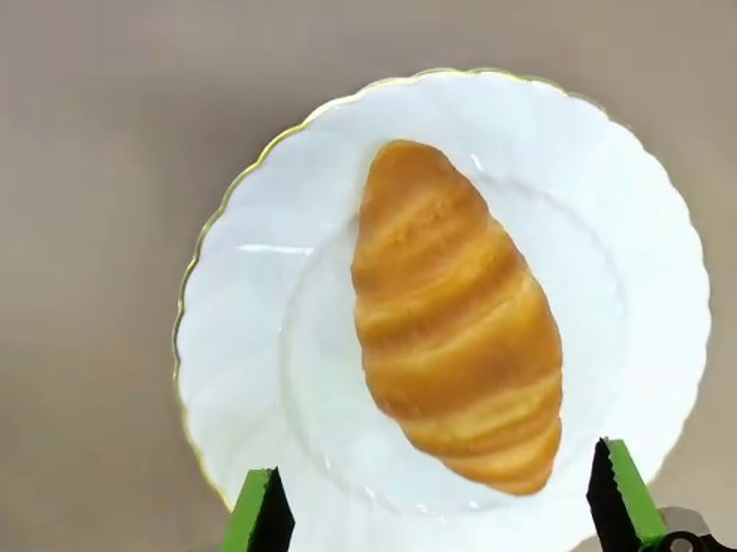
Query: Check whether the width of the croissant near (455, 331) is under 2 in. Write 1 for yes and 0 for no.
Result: 0
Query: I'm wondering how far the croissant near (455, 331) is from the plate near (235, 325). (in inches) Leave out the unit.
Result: 3
